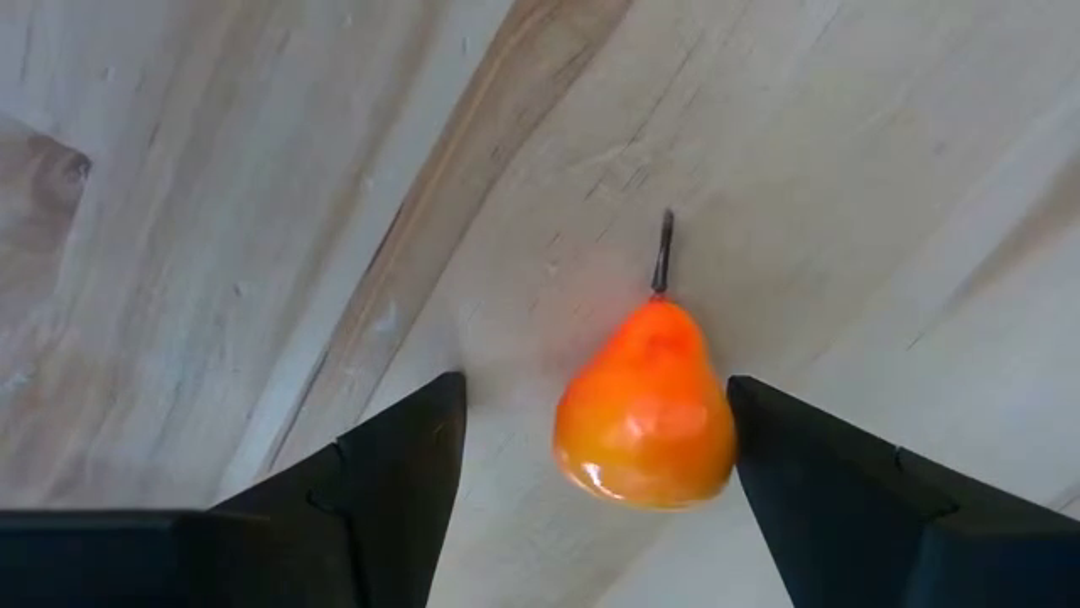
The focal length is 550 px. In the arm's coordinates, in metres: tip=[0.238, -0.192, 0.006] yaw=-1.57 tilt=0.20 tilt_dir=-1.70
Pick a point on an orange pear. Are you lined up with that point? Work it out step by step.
Orange pear: pixel (645, 411)
Going straight down, the gripper lands at: (593, 404)
Offset right in the picture ≈ 0.003 m
Offset up in the picture ≈ 0.011 m
Picture right, in the arm's axes = (cos(yaw), sin(yaw)) = (cos(-1.57), sin(-1.57)) = (0.001, -1.000)
Picture up, in the arm's axes = (-sin(yaw), cos(yaw)) = (1.000, 0.001)
Move = offset right × picture right + offset up × picture up = 0.003 × (0.001, -1.000) + 0.011 × (1.000, 0.001) = (0.011, -0.003) m
Target = tip + move = (0.238, -0.192) + (0.011, -0.003) = (0.249, -0.195) m
Distance to move = √(0.011² + (-0.003)²) = 0.011 m
Lined up (within 0.02 m)? 0.011 < 0.02, so yes
